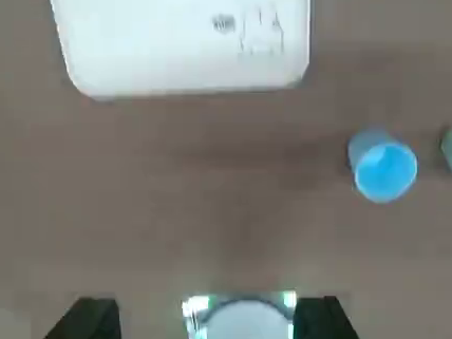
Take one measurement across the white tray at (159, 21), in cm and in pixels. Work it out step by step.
Actual size ≈ 31.5 cm
Edge pixels: (52, 9), (311, 9)
Apparent size = 311 - 52 = 259 px
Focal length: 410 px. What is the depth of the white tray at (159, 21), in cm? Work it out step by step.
Distance from the camera = focal length × actual size / apparent size = 410 × 31.5 / 259 = 49.9 cm
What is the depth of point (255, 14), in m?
0.50
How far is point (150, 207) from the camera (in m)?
0.62
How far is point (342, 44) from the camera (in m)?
0.52
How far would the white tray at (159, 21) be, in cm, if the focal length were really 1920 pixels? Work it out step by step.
Distance from the camera = focal length × actual size / apparent size = 1920 × 31.5 / 259 = 233.5 cm
